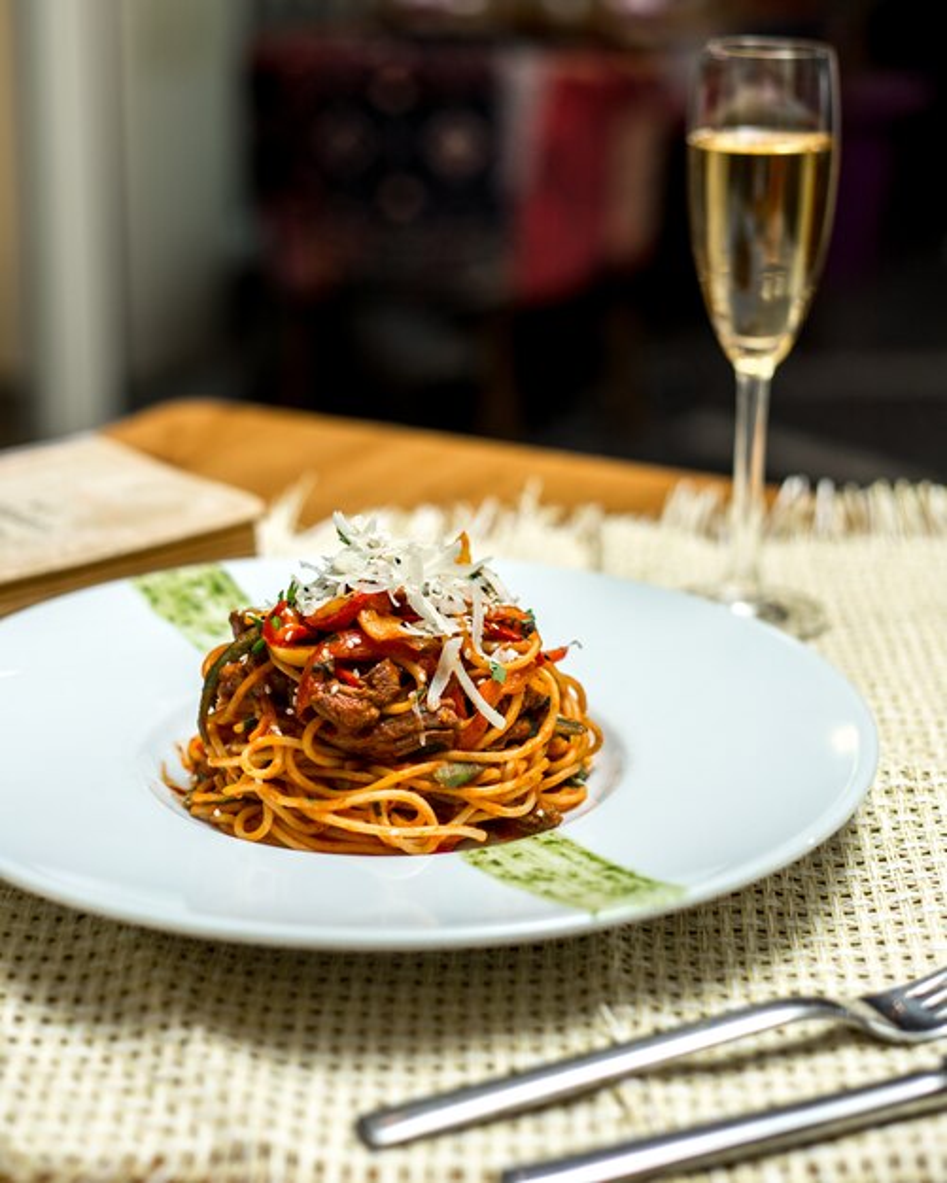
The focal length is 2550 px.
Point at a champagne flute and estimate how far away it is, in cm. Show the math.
Position in the image: (762, 252)
Opposite edges: (757, 615), (762, 36)
Apparent size = sqrt((762 - 757)^2 + (615 - 36)^2) = 579 px
True size ≈ 21.4 cm
Distance from the camera = focal length * true size / apparent size = 2550 * 21.4 / 579 = 94.2 cm
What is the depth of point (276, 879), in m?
0.676
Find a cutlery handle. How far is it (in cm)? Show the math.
Position in the image: (577, 1074)
Opposite edges: (361, 1134), (838, 1006)
Apparent size = sqrt((838 - 361)^2 + (1134 - 1006)^2) = 494 px
True size ≈ 12.3 cm
Distance from the camera = focal length * true size / apparent size = 2550 * 12.3 / 494 = 63.5 cm
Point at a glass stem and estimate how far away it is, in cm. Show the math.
Position in the image: (749, 482)
Opposite edges: (743, 594), (753, 375)
Apparent size = sqrt((753 - 743)^2 + (594 - 375)^2) = 219 px
True size ≈ 8.4 cm
Distance from the camera = focal length * true size / apparent size = 2550 * 8.4 / 219 = 97.8 cm
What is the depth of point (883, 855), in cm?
76.4
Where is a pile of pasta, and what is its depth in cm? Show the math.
Position in the image: (388, 711)
Opposite edges: (199, 722), (585, 700)
Apparent size = sqrt((585 - 199)^2 + (722 - 700)^2) = 387 px
True size ≈ 11.6 cm
Distance from the camera = focal length * true size / apparent size = 2550 * 11.6 / 387 = 76.4 cm
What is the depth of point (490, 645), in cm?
78.3
